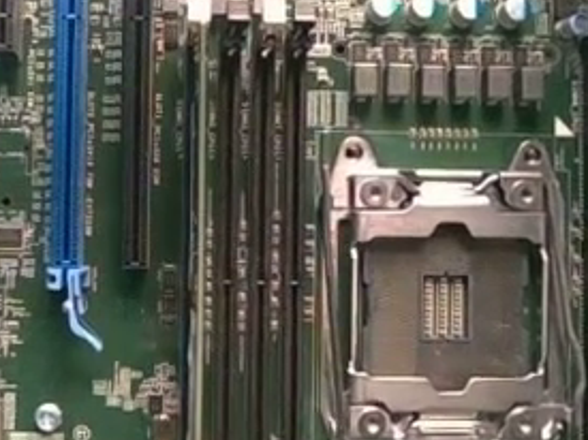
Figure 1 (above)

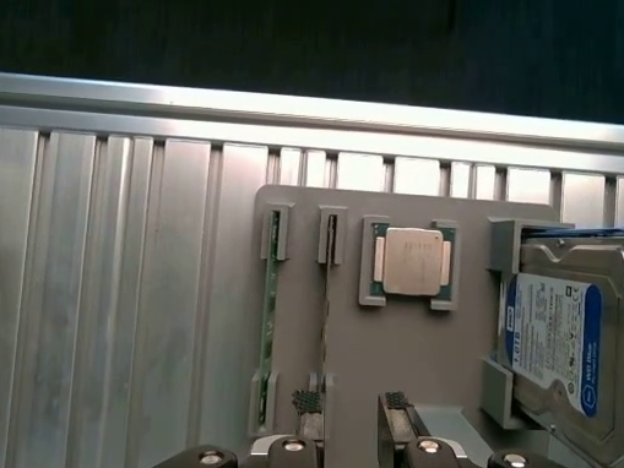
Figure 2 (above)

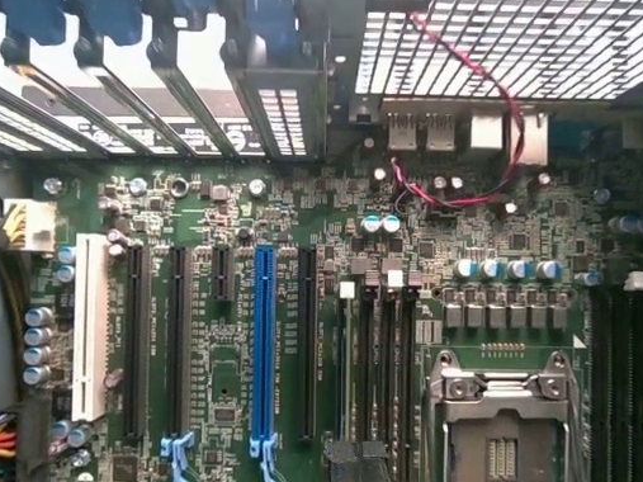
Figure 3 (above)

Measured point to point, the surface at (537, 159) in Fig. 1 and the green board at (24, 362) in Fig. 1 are 172mm apart.
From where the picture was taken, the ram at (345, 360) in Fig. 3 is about 231mm away.
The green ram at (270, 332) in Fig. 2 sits 315mm from the camera.
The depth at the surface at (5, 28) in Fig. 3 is 138mm.
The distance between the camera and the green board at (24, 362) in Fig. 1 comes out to 251mm.
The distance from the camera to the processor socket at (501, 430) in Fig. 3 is 235mm.
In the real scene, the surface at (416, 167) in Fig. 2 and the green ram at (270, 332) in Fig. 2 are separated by 150mm, point to point.
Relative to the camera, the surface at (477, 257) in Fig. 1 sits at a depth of 271mm.
